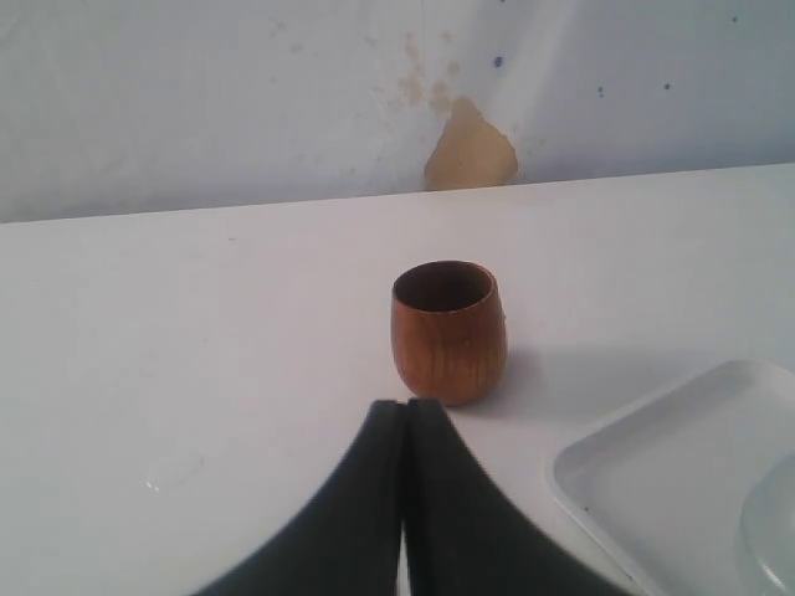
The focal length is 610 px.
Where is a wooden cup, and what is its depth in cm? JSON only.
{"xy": [449, 328], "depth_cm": 36.0}
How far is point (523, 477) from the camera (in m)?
0.344
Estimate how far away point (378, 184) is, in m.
0.803
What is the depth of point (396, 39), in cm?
71.3
